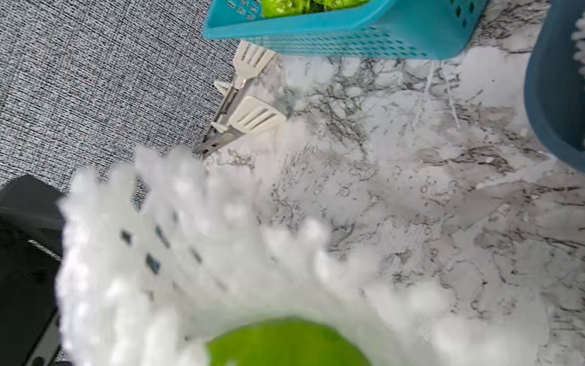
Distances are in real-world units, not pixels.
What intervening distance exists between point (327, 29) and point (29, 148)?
0.571m

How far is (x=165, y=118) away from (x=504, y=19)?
56.9cm

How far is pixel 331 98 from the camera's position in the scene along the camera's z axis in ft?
1.428

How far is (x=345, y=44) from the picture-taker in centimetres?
35.8

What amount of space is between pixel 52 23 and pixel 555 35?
663 millimetres

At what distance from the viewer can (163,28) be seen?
26.85 inches

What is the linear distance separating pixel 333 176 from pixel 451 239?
0.479ft

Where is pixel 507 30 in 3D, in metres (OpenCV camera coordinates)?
(0.154, -0.100, 0.288)

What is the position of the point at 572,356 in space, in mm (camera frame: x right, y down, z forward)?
(141, 82, 191)

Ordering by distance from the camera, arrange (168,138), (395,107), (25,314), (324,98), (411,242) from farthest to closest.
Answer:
(168,138) → (324,98) → (395,107) → (411,242) → (25,314)

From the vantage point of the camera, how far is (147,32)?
672mm

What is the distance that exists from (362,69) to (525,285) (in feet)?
0.842

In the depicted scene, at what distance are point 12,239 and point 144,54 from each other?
573 millimetres

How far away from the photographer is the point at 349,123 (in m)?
0.398

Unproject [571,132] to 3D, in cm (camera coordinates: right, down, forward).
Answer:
(12.7, -2.1, 18.0)

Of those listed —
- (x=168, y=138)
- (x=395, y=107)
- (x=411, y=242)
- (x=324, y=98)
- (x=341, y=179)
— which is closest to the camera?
(x=411, y=242)

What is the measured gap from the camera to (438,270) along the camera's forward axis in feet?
0.868

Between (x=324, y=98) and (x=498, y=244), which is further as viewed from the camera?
(x=324, y=98)

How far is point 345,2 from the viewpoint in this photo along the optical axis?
13.61 inches

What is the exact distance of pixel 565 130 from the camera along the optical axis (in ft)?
0.589

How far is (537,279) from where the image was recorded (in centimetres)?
21.6

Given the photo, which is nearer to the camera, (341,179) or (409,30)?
(409,30)
